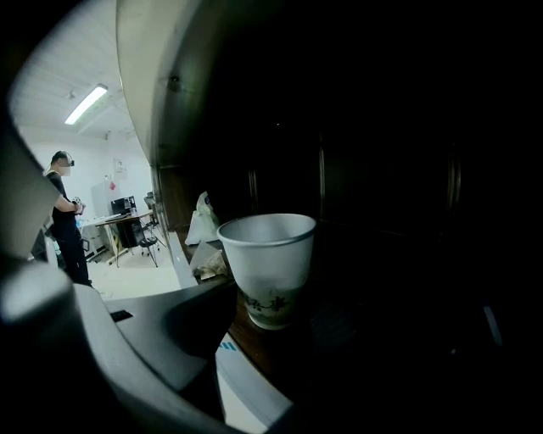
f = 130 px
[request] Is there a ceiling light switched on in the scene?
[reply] Yes, it's on.
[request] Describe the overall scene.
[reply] A pale cup with a dark printed design stands on a dark surface, with plastic bags behind it and part of a gripper in the foreground. To the left, the view opens onto a bright white room where a person in dark clothes stands near a desk and chairs. The right side of the picture is almost completely dark.
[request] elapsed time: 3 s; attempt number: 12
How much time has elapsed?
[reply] The elapsed time is 3 s.
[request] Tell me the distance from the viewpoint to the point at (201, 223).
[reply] The distance from the camera to the point at (201, 223) is 26.1 cm.
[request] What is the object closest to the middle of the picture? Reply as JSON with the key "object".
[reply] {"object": "paper cup"}
